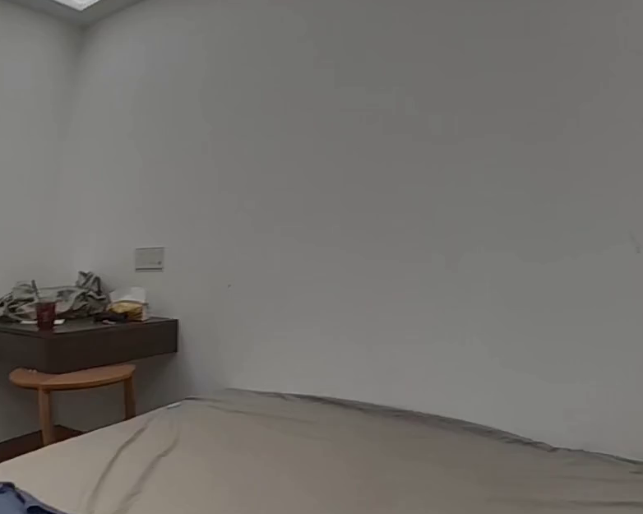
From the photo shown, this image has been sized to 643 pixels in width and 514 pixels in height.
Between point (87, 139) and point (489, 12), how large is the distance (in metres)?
1.890

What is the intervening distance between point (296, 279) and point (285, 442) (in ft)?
2.111

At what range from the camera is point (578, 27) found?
1.297 meters

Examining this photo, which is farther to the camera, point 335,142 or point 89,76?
point 89,76

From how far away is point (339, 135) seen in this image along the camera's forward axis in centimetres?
161.0

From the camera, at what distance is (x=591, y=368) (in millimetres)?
1181

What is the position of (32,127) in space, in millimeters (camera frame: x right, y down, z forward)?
(-1475, -770, 2157)

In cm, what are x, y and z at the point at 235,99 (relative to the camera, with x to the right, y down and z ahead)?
(-33.8, -63.5, 182.2)

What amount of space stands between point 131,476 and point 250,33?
1.684 m

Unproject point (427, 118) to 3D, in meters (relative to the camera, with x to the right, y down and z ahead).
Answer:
(0.327, -0.459, 1.479)

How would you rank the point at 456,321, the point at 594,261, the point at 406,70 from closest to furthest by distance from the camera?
the point at 594,261 < the point at 456,321 < the point at 406,70

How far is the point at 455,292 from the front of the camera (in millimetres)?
1386

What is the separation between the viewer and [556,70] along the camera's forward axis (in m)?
1.317

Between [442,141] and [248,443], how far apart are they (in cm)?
106.8

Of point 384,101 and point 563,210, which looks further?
point 384,101

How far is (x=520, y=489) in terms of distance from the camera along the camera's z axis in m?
0.873

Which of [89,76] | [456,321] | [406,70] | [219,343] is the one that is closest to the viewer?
[456,321]

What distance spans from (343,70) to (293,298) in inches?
32.79

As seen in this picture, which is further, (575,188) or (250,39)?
(250,39)

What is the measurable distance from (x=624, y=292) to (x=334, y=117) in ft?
3.572

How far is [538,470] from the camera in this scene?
98.9 centimetres

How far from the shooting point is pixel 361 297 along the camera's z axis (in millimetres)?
1519

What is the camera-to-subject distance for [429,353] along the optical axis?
1.403 meters
